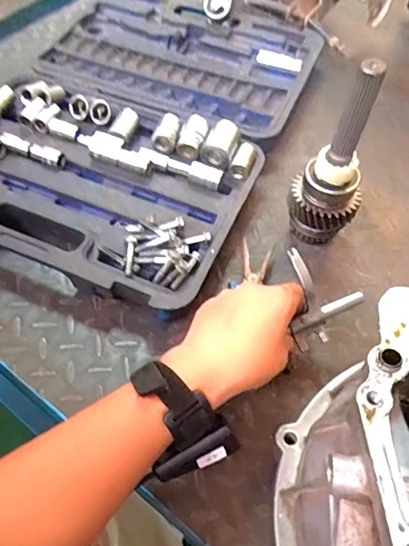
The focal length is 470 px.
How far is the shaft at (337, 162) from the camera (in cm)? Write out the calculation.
Edges: (386, 67), (291, 231)
Actual span ≈ 19.7 cm
Span in pixels = √((386 - 291)² + (231 - 67)²) = 190 px
Distance from the camera = focal length · actual span / span in pixels = 470 · 19.7 / 190 = 48.7 cm
